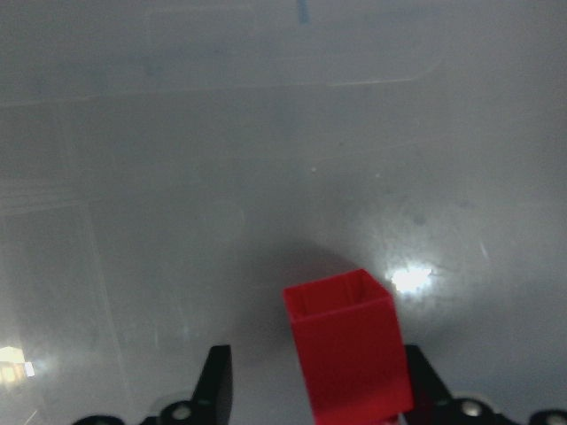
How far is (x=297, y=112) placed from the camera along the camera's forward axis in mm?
148

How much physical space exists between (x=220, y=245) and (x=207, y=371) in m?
0.043

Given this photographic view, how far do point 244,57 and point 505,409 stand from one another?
0.178 m

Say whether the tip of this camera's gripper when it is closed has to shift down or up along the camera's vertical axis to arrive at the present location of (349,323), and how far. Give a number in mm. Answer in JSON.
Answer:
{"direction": "up", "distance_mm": 24}

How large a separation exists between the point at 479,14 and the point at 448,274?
0.328 ft

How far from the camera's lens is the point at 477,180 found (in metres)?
0.162

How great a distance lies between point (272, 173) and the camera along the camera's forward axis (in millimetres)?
148

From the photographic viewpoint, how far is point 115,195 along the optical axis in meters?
0.147

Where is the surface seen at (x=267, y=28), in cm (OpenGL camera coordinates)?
(-0.7, 6.5, -14.5)

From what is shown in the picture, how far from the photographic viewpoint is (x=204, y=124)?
14.6 centimetres

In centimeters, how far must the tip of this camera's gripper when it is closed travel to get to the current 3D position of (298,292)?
3.5

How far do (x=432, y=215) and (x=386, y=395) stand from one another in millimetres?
70

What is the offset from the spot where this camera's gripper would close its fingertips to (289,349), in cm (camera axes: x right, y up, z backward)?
(-1.1, 0.4, -0.1)

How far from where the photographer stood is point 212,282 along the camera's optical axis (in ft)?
0.500

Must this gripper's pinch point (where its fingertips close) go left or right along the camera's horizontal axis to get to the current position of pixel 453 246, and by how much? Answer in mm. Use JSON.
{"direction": "right", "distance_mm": 54}

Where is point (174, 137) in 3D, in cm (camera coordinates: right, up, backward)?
(-4.0, 2.6, -14.5)

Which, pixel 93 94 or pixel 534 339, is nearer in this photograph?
pixel 93 94

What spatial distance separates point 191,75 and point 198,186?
3.9cm

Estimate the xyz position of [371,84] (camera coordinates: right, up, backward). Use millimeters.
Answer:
(31, 47, -152)

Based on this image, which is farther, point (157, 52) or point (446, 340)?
point (446, 340)

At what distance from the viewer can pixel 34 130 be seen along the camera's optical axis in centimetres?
14.2

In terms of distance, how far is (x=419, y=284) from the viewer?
16.4cm

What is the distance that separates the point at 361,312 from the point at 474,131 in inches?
3.42

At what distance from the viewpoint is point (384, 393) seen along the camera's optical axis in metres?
0.129

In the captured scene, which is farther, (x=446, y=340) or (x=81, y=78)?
(x=446, y=340)
